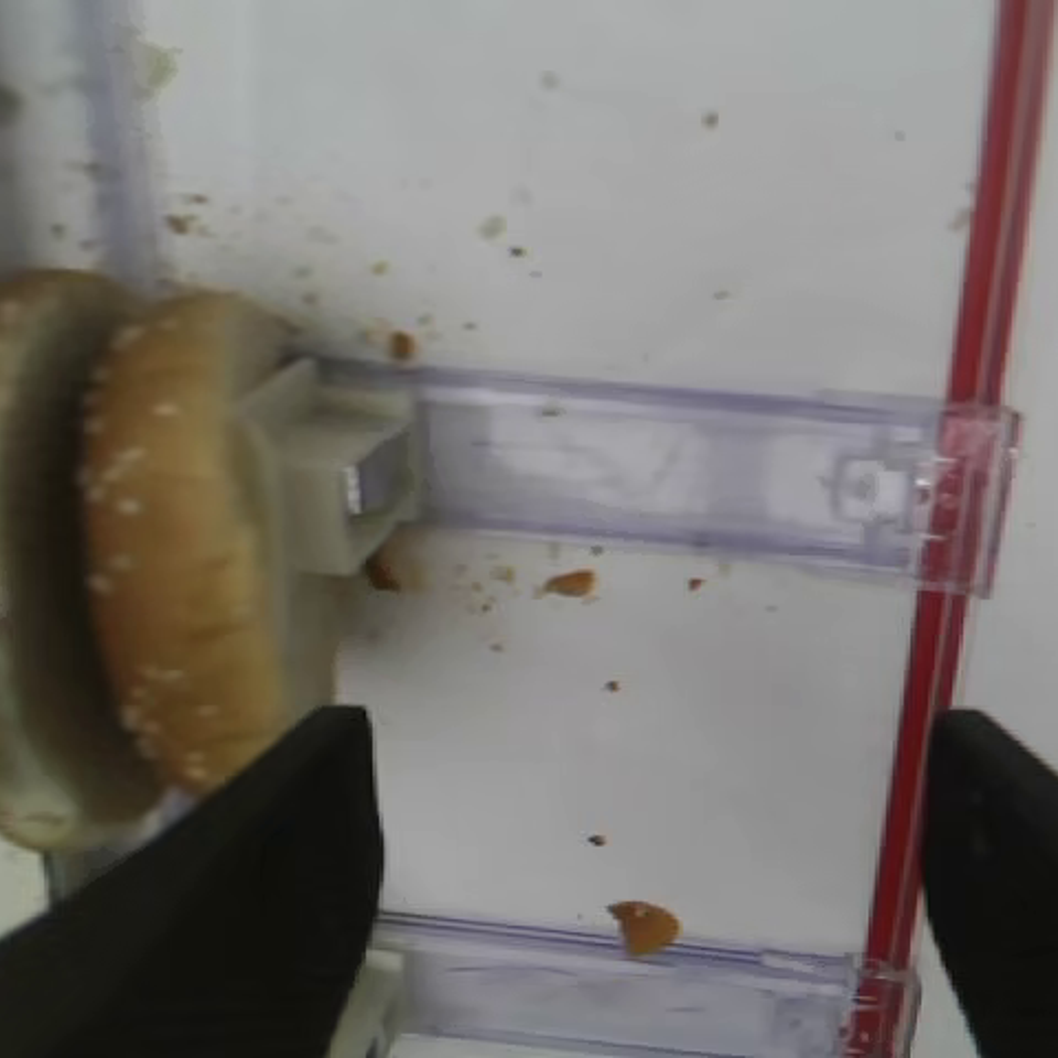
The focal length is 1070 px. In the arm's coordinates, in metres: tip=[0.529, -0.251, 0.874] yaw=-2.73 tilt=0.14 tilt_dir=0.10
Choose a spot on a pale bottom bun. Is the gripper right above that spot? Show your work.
Pale bottom bun: at (38, 754)
Where the gripper would land: (719, 489)
Gap right in the image ≈ -0.087 m
Gap up in the image ≈ -0.013 m
Image right, in the arm's axes = (cos(yaw), sin(yaw)) = (cos(-2.73), sin(-2.73)) = (-0.916, -0.400)
Image up, in the arm's axes = (-sin(yaw), cos(yaw)) = (0.400, -0.916)
Move = gap right * image right + gap up * image up = -0.087 * (-0.916, -0.400) + (-0.013) * (0.400, -0.916) = (0.074, 0.047) m
New position = tip + move = (0.529, -0.251) + (0.074, 0.047) = (0.603, -0.204) m
Length of the move = sqrt(0.074^2 + 0.047^2) = 0.088 m
Lined up (within 0.02 m)? 0.088 >= 0.02, so no
